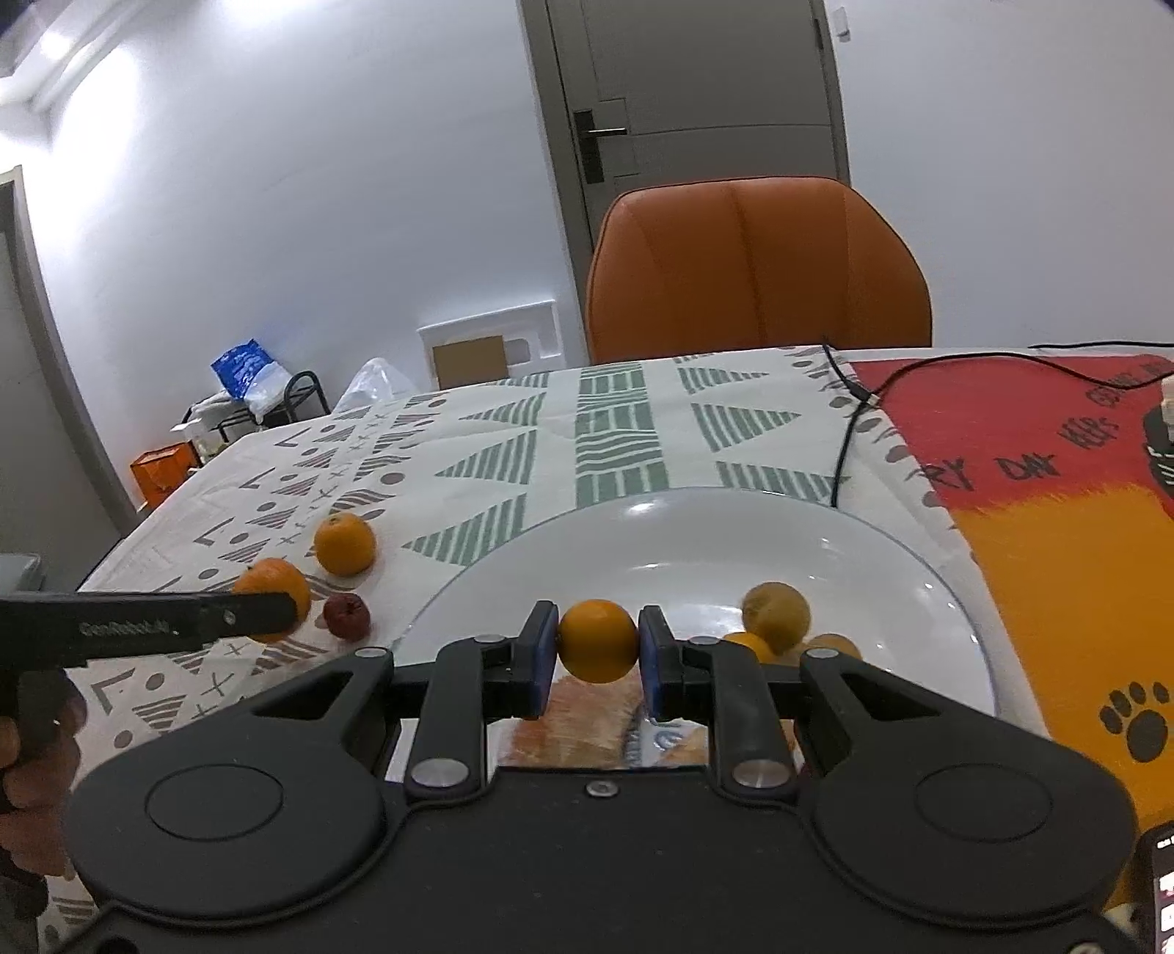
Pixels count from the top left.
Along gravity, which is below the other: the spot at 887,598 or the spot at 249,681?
The spot at 249,681.
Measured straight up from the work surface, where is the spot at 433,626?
3.5 cm.
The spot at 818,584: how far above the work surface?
2.5 cm.
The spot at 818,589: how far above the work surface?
2.4 cm.
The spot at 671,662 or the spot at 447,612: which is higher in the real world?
The spot at 671,662.
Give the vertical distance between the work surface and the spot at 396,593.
0.0 cm.
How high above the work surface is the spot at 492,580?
3.3 cm.
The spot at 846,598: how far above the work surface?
2.6 cm.
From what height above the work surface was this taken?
18.1 cm.
